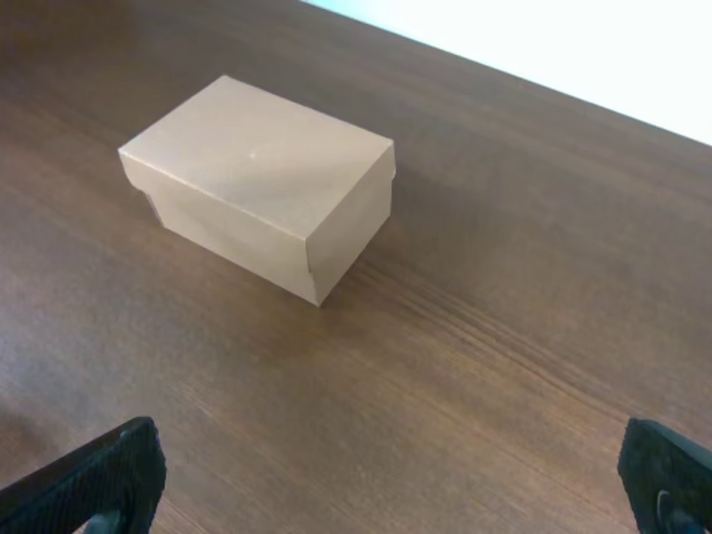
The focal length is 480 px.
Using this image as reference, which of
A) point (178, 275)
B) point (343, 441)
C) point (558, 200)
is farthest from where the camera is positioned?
point (558, 200)

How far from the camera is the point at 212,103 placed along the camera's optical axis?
1.531 ft

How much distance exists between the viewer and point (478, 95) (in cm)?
64.3

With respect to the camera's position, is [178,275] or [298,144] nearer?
[298,144]

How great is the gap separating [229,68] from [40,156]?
0.855 feet

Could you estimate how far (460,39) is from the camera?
0.690 metres

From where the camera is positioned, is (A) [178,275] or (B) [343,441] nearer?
(B) [343,441]

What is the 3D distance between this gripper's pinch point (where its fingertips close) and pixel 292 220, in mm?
295

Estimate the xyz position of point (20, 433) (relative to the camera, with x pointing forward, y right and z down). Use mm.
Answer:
(390, -257, 128)

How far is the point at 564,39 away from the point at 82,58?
2.182ft

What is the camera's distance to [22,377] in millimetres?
418

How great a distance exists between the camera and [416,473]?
35.9 centimetres

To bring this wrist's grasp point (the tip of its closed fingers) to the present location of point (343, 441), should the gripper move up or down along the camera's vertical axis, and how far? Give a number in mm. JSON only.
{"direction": "down", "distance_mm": 101}

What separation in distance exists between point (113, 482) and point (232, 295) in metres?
0.386

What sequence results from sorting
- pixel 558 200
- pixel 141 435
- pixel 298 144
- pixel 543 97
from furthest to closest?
pixel 543 97
pixel 558 200
pixel 298 144
pixel 141 435

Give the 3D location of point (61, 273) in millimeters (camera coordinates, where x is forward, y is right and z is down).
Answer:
(480, -279, 6)

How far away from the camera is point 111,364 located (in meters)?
0.423

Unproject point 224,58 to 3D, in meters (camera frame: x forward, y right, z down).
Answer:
(0.703, -0.186, -0.299)

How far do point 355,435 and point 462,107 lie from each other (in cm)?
44.7

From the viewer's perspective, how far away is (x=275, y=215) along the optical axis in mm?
378

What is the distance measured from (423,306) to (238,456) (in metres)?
0.200

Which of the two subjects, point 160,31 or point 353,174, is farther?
point 160,31

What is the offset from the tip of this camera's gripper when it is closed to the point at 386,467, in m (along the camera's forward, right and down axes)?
(0.268, 0.016, 0.117)

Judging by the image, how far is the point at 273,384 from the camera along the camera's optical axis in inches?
15.98

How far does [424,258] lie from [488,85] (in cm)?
32.6

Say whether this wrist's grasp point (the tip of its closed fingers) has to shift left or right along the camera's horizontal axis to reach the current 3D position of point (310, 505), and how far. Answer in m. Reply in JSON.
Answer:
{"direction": "left", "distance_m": 0.040}

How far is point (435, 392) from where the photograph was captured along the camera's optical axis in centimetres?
39.6
